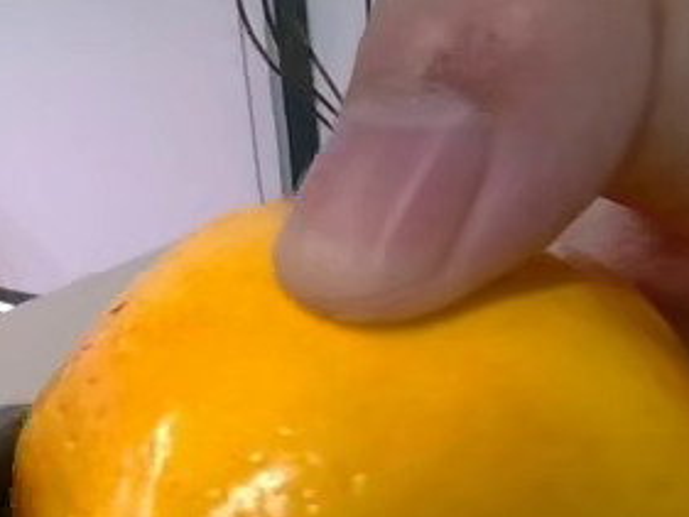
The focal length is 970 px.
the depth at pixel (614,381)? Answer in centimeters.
around 7.1 centimeters

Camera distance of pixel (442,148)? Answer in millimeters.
around 71 millimeters

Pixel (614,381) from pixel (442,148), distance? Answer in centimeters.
around 2.0 centimeters

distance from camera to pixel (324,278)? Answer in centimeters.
around 7.1 centimeters

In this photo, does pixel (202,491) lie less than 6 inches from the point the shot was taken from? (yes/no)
yes

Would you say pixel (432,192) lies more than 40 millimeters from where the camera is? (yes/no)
yes

